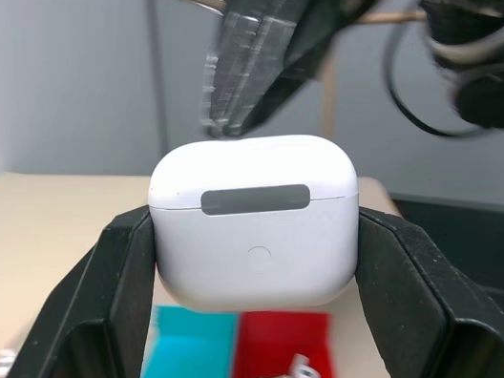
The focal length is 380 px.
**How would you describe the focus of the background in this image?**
Blurred and out of focus

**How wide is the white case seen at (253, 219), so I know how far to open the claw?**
1.9 inches

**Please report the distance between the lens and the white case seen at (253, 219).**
3.5 inches

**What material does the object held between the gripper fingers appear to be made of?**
Smooth, glossy plastic

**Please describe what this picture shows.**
Two black gripper fingers hold a white, rounded earbud-style case above a light-coloured table with teal and red areas, while dark mechanical equipment is visible overhead.

